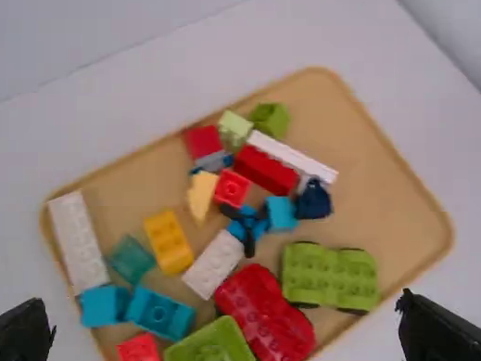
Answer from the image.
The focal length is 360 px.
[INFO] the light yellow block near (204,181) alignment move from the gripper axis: left: 2 centimetres, then down: 8 centimetres
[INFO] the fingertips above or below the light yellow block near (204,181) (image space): below
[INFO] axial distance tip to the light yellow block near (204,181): 26 centimetres
